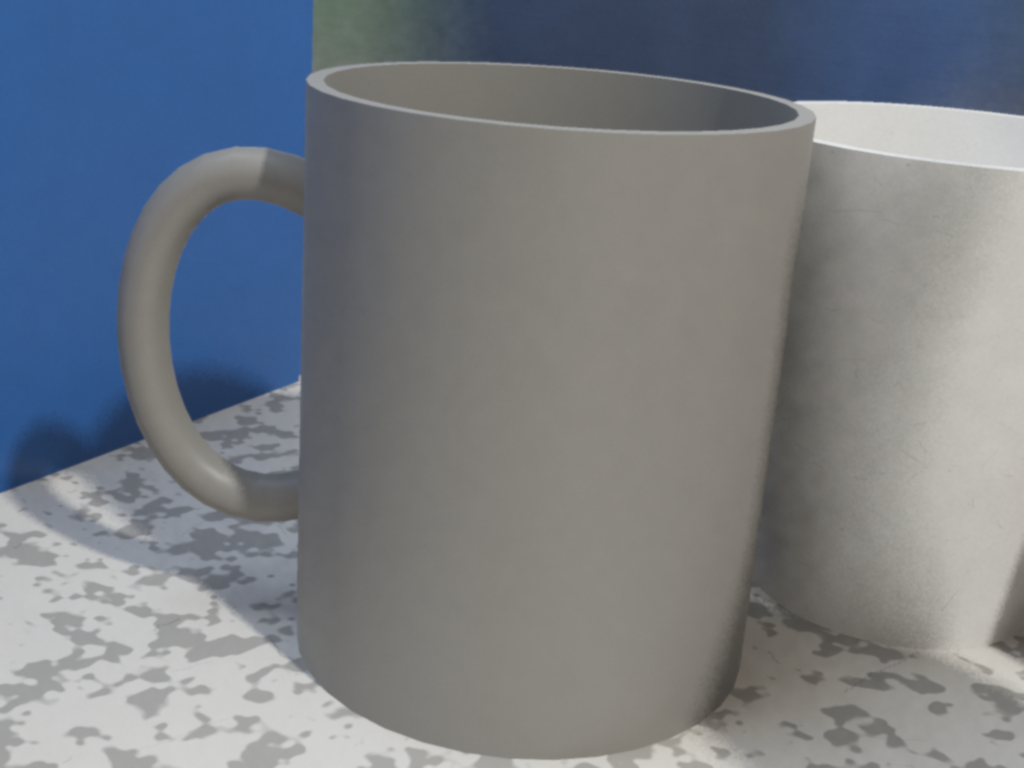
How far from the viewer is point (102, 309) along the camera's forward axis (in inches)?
13.51

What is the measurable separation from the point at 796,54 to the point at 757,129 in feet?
0.95

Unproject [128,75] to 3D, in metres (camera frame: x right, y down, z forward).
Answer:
(-0.094, -0.076, 0.333)

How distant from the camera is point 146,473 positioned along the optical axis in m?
0.34

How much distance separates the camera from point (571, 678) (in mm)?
235

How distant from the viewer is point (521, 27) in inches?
21.85

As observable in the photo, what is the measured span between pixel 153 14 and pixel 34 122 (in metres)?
0.04

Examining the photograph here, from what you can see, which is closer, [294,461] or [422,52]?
[294,461]

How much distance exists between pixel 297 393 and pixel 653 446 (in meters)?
0.20

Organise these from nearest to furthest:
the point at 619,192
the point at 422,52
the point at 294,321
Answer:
the point at 619,192
the point at 294,321
the point at 422,52

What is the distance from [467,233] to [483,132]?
0.62 inches

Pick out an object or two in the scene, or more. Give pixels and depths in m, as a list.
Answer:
- cup (903, 383): 0.262 m

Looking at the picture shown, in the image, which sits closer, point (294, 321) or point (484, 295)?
point (484, 295)

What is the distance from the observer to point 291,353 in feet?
1.35

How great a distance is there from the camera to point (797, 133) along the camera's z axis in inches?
8.83

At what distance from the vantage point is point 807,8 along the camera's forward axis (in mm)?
483

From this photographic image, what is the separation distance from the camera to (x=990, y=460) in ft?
0.87

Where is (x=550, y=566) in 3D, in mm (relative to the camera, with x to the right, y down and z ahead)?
(6, 30, 227)
